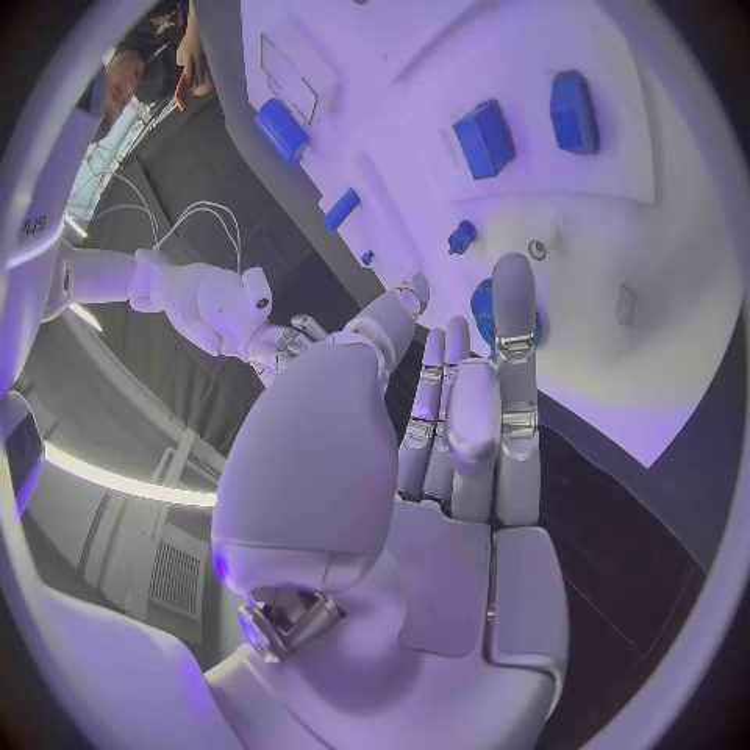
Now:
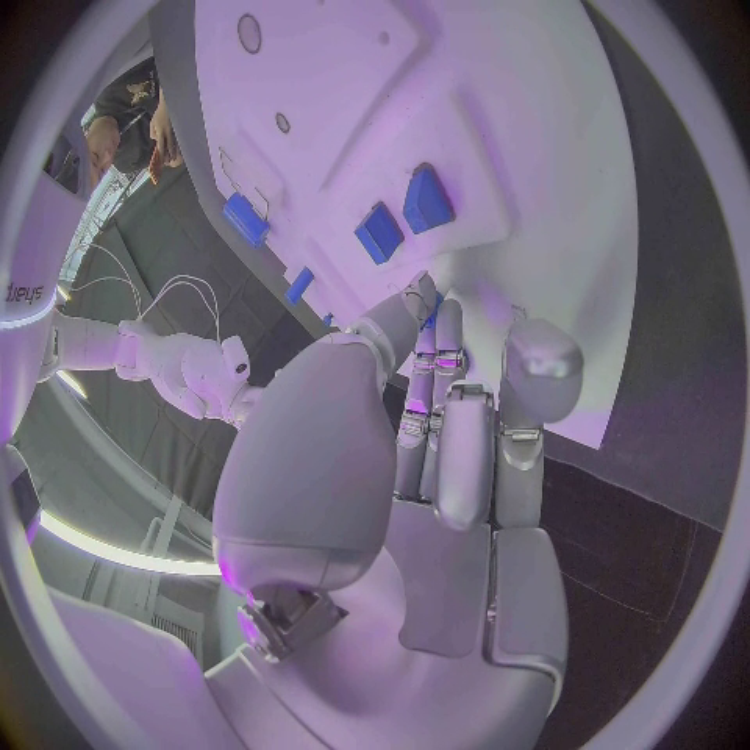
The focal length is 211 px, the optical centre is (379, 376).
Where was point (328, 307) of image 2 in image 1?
[370, 242]
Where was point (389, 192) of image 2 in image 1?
[511, 91]
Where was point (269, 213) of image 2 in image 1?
[314, 116]
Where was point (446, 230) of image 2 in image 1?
[581, 163]
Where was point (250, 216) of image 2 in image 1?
[288, 124]
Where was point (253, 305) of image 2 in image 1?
[278, 241]
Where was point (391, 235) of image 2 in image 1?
[501, 147]
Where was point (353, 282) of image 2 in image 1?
[412, 212]
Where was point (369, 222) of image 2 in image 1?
[479, 120]
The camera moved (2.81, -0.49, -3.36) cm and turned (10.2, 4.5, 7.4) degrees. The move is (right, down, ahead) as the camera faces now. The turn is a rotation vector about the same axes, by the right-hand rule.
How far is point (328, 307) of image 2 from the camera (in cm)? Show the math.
Match in image 1: (370, 242)
Lens distortion: too large to triangulate
Depth ≈ 28.4 cm
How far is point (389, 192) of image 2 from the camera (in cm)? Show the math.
Match in image 1: (511, 91)
Lens distortion: too large to triangulate
Depth ≈ 9.4 cm
